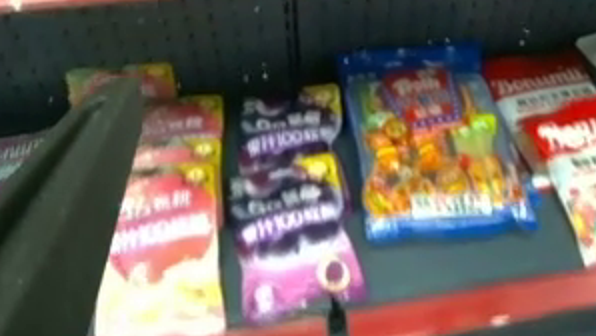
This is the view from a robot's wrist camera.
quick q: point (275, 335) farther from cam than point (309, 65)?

No.

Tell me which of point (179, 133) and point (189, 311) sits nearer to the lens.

point (189, 311)

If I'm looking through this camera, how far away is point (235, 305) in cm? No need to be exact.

59

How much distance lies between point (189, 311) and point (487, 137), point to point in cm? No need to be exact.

33

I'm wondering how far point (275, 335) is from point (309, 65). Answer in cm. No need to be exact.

31

